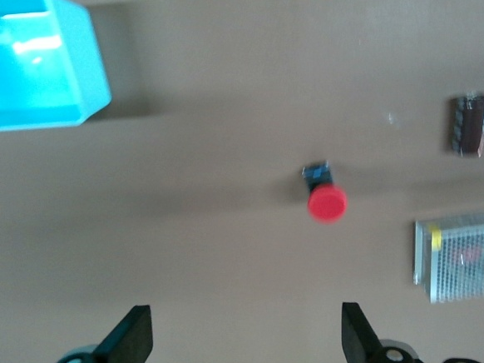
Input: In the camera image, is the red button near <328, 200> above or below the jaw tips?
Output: The red button near <328, 200> appears above the jaw tips in the camera image.
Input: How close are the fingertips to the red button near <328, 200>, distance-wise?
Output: The gap is 16.7 cm.
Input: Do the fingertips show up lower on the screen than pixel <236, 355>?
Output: No.
